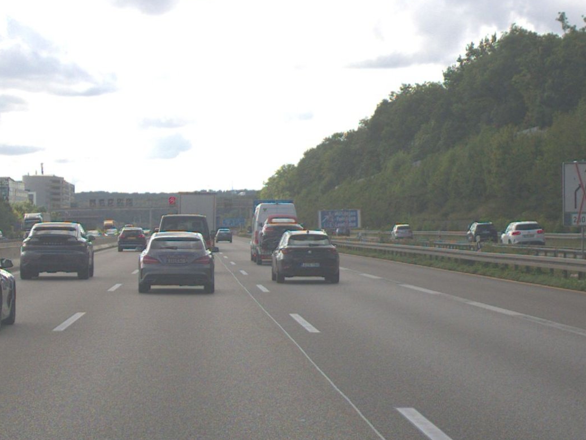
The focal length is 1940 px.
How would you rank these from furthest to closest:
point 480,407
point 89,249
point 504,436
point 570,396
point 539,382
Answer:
point 89,249 > point 539,382 > point 570,396 > point 480,407 > point 504,436

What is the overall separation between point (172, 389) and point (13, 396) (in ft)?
5.30

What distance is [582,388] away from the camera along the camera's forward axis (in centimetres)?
1852

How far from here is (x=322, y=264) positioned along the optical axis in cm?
5174

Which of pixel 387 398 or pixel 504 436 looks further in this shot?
pixel 387 398

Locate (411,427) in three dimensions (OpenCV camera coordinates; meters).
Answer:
(0.91, 1.58, 14.92)

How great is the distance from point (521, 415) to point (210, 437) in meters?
2.93

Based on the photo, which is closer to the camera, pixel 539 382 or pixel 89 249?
pixel 539 382

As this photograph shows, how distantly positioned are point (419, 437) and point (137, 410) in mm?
2845

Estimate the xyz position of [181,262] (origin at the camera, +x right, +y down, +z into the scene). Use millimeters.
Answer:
(-2487, 936, 42978)

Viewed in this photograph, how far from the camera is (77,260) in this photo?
5427 cm

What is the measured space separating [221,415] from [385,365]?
563cm

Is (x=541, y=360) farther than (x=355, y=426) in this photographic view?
Yes

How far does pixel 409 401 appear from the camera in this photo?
56.2 ft

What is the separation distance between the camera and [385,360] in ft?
72.8

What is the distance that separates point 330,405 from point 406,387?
1828 millimetres

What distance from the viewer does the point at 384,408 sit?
1642 centimetres

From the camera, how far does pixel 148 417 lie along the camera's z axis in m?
15.3

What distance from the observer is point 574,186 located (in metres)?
61.5

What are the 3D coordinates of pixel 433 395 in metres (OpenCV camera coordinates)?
(1.29, 1.59, 17.77)

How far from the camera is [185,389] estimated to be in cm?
1815

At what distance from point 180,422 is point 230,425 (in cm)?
59

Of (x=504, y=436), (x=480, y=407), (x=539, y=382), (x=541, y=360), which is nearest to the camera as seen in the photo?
(x=504, y=436)
